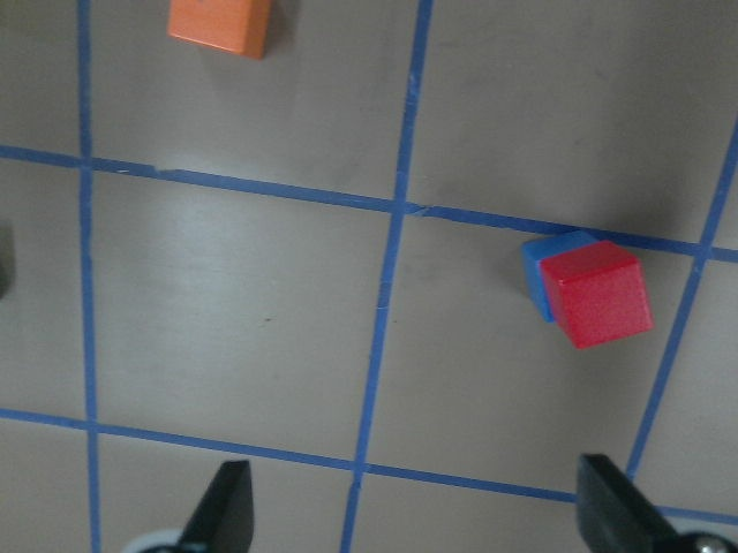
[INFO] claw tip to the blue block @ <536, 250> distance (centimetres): 27.0
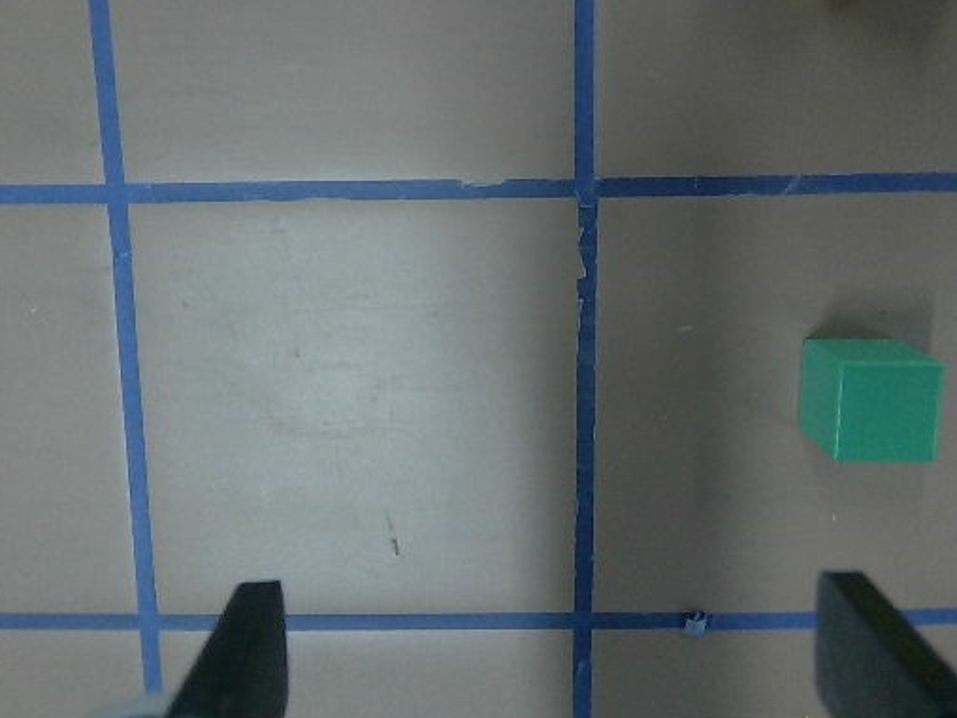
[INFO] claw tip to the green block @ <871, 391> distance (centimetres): 29.9
